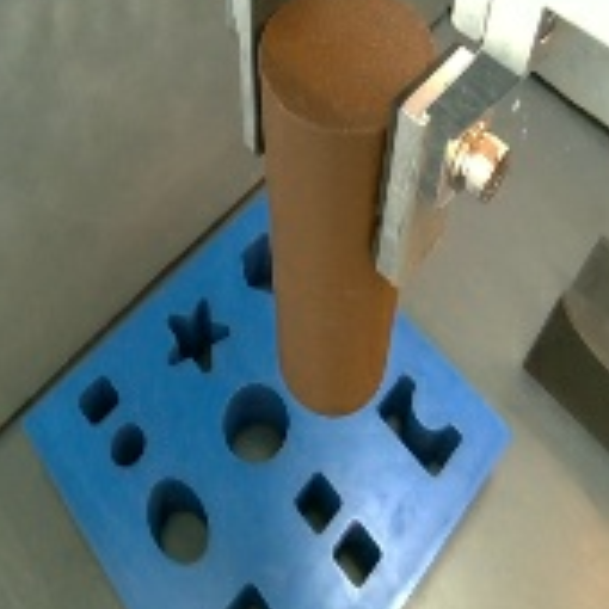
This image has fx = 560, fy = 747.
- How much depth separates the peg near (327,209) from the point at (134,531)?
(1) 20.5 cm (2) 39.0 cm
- 1
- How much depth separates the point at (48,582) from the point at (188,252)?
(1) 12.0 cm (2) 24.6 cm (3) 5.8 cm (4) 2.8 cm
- 1
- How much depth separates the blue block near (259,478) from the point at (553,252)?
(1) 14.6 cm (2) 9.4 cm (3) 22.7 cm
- 1
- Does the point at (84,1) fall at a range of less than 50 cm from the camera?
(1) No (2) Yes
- 2
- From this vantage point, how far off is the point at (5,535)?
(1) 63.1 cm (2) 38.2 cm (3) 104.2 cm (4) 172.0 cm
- 2
